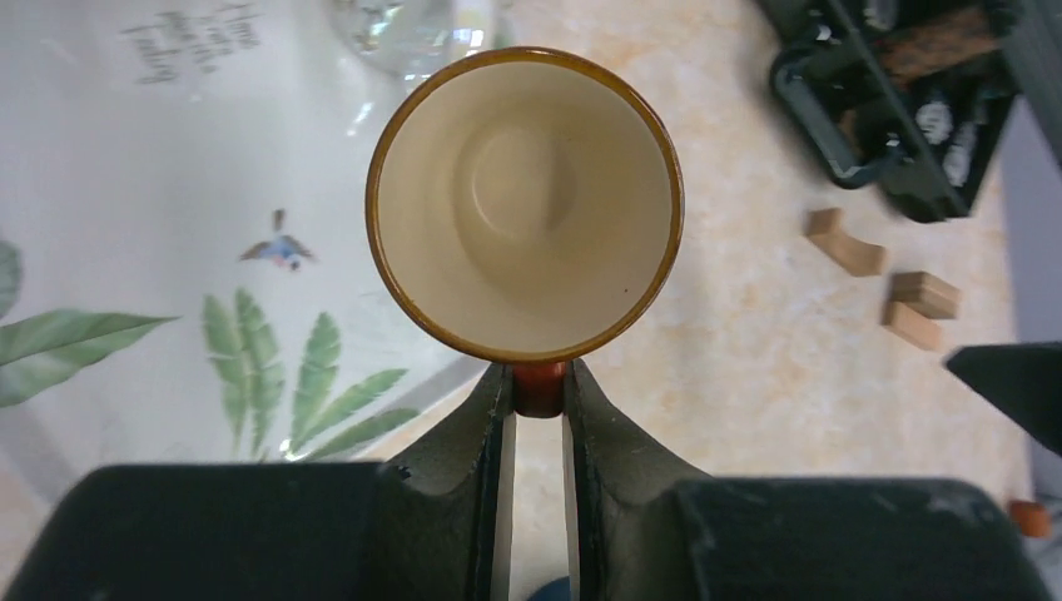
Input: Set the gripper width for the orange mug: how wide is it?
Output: ~6.5 cm
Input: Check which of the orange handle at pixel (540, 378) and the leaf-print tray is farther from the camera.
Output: the leaf-print tray
